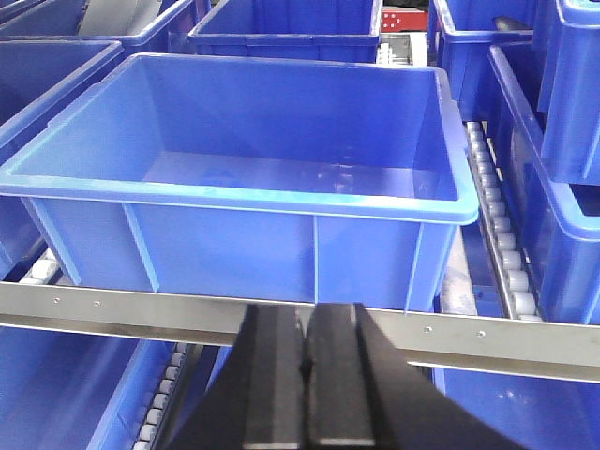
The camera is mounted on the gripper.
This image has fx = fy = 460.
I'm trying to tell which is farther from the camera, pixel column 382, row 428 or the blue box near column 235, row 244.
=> The blue box near column 235, row 244
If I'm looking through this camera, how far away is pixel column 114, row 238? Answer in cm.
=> Approximately 50.5 cm
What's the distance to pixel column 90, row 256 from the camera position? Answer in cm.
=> Approximately 53.1 cm
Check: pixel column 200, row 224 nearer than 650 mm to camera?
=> Yes
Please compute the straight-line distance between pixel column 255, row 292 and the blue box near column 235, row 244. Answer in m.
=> Approximately 0.081 m
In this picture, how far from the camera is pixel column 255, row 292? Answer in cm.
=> Approximately 53.9 cm
